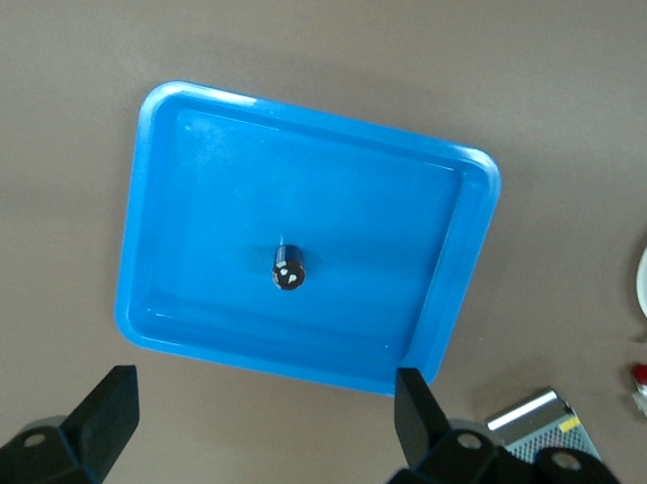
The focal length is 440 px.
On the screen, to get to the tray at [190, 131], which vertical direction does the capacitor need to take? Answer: Up.
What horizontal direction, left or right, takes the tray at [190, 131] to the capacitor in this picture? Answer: Right.
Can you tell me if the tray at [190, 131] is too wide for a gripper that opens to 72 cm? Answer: No.
